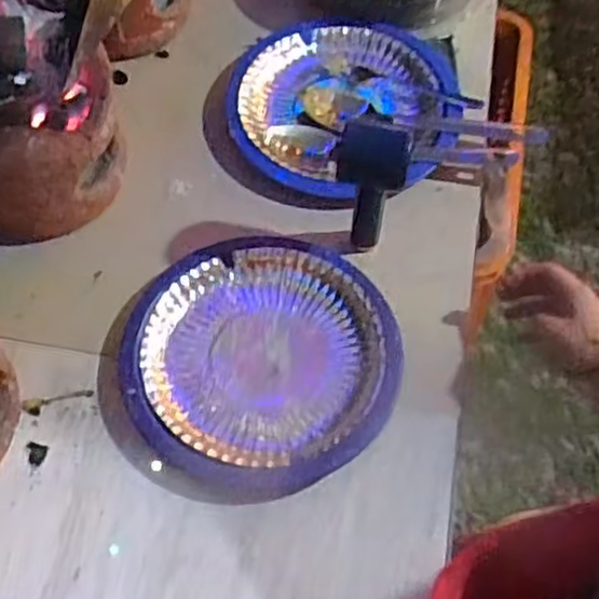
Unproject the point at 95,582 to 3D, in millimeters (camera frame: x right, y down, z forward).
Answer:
(-167, 232, 619)

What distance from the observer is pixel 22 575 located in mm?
619

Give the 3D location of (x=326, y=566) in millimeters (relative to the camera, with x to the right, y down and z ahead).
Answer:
(22, 216, 622)

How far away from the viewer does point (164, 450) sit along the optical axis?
0.657m

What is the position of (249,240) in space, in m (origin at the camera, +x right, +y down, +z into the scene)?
(-0.049, -0.058, 0.756)

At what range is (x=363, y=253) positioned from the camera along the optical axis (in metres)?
0.777

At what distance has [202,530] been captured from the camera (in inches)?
25.08

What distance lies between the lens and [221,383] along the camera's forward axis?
703mm

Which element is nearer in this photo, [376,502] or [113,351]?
[376,502]

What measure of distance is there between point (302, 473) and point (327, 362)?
0.360 feet

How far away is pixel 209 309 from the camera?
0.739 m

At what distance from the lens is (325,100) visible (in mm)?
870

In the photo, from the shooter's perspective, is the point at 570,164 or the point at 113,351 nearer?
the point at 113,351

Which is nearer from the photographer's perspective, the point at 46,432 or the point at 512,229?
the point at 46,432

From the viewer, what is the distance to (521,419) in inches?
59.31

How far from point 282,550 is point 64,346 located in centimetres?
28.4

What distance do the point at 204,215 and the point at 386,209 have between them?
18.8cm

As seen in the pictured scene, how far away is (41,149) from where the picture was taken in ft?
2.204

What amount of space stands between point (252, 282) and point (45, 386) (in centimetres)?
22.0

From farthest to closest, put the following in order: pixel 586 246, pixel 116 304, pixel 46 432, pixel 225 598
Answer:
pixel 586 246 → pixel 116 304 → pixel 46 432 → pixel 225 598

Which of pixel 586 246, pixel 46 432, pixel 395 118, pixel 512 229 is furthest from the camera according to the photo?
pixel 586 246

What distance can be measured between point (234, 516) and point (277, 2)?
23.48 inches

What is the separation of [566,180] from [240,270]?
1203 mm
